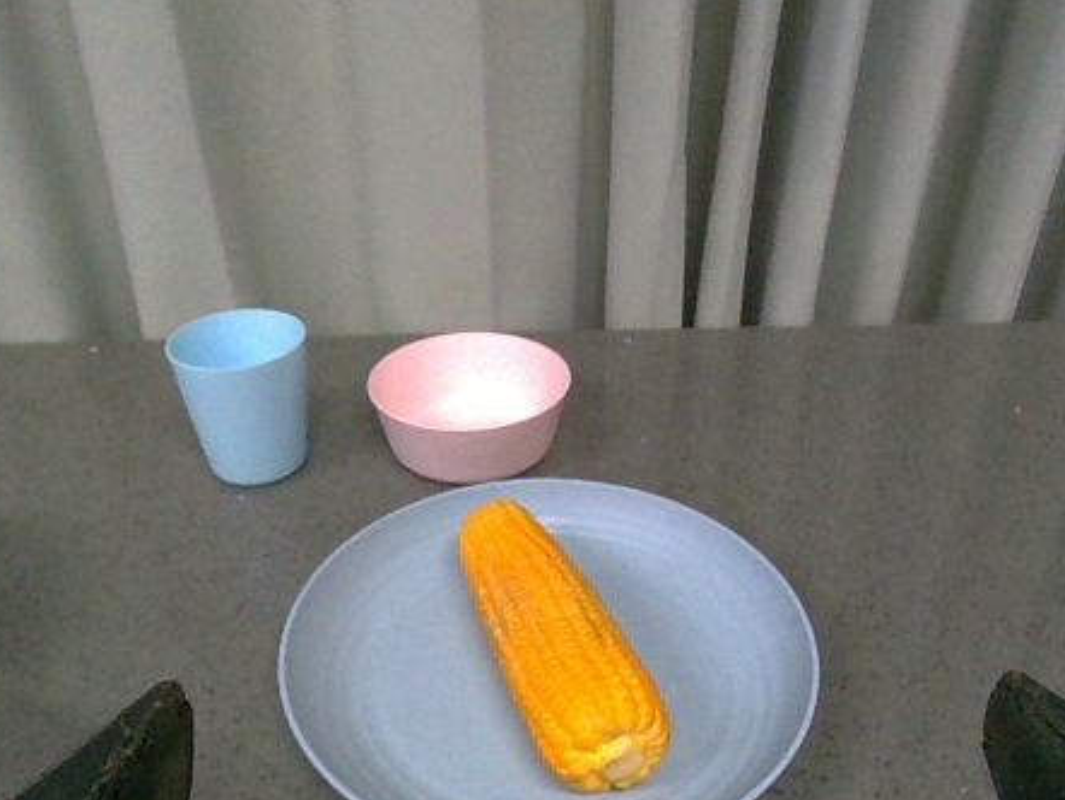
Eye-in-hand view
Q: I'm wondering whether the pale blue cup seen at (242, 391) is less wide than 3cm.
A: no
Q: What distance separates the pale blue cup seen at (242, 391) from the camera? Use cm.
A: 51cm
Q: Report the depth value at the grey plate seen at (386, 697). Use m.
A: 0.40m
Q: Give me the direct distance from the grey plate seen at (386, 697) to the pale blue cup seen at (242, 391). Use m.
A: 0.20m
